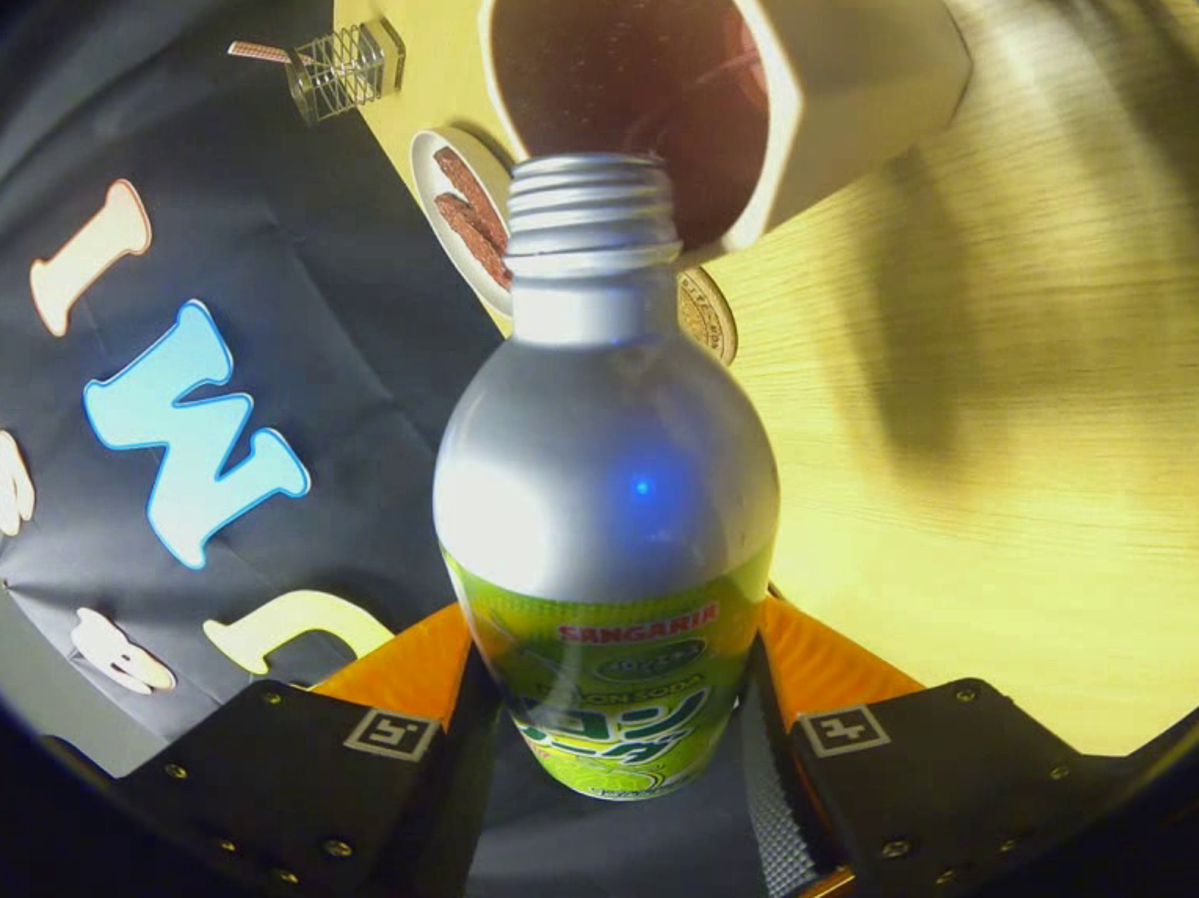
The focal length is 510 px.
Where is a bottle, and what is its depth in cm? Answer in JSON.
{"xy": [602, 470], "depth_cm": 7.3}
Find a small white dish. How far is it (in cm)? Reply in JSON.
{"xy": [436, 138], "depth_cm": 35.8}
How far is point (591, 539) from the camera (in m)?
0.072
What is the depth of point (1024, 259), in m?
0.124
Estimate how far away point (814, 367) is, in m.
0.241
